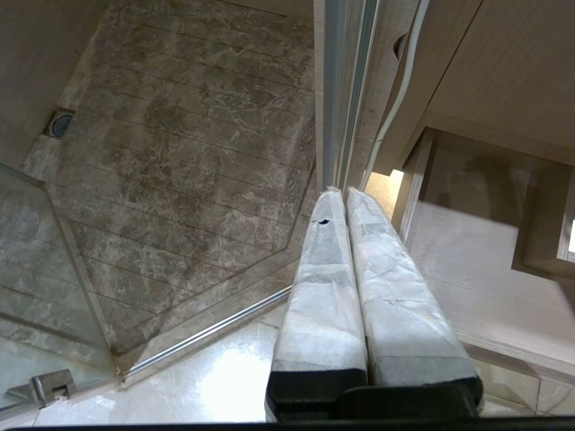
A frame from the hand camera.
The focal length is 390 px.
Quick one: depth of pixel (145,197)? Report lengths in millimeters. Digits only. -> 1062
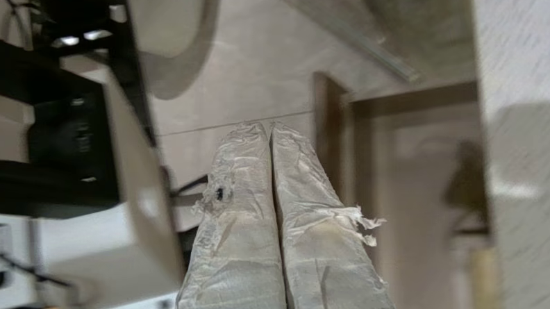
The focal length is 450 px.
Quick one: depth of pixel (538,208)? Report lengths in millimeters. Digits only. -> 314
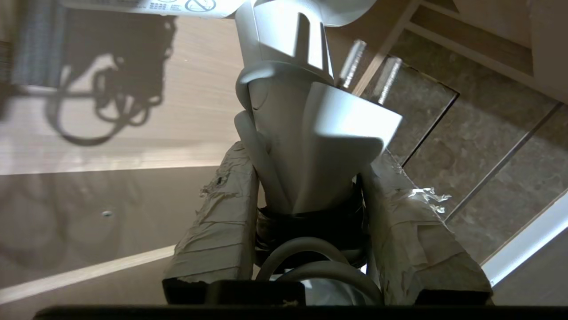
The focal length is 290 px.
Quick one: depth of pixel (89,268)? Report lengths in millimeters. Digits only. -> 278
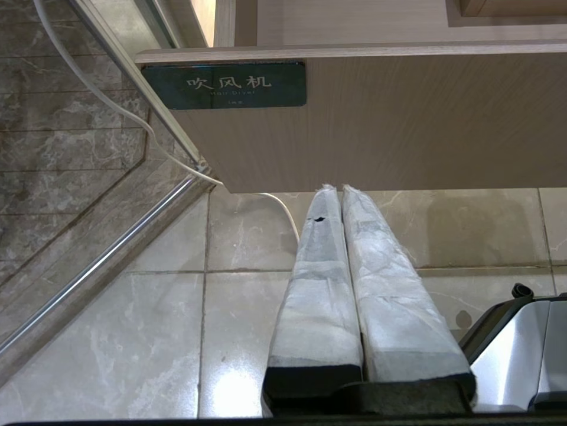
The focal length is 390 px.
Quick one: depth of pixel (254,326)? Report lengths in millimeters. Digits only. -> 616
